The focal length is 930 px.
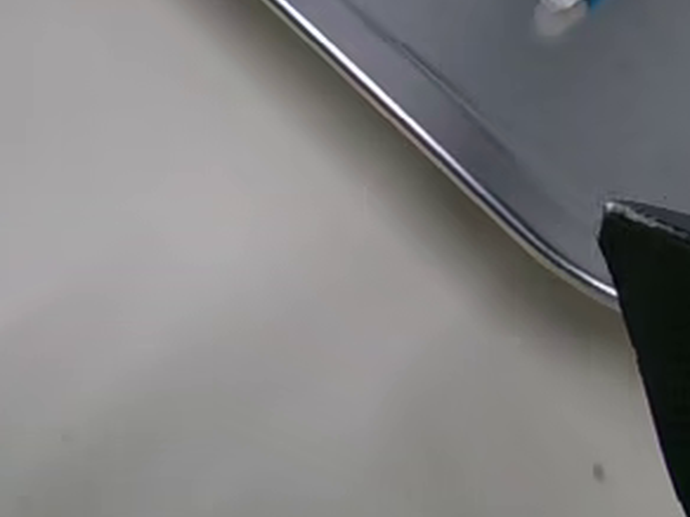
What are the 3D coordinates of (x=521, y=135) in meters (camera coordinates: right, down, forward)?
(0.034, -0.024, 0.184)

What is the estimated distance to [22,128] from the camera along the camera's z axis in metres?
0.176

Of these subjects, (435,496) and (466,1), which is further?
(466,1)

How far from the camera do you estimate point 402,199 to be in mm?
176

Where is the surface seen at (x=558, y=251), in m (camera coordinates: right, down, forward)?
(0.032, -0.001, 0.148)

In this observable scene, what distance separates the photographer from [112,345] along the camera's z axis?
0.158m

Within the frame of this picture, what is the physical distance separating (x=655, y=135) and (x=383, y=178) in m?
0.055

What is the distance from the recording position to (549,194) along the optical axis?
15.3cm

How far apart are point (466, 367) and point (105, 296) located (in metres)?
0.064

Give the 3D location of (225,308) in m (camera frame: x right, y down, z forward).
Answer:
(-0.021, 0.009, 0.163)

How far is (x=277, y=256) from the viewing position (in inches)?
6.62

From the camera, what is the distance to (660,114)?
0.191 m

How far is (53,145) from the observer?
0.573ft

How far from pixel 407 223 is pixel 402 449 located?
4.2 centimetres

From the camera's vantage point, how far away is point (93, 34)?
0.188 m

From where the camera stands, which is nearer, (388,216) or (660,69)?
(388,216)

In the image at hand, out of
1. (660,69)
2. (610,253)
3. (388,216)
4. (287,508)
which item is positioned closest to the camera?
(610,253)

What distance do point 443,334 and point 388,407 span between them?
0.017m

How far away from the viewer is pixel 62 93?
0.592 feet

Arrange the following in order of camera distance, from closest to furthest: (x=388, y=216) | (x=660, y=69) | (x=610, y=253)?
(x=610, y=253) → (x=388, y=216) → (x=660, y=69)

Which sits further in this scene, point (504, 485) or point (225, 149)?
point (225, 149)

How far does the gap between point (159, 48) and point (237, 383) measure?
2.94 inches
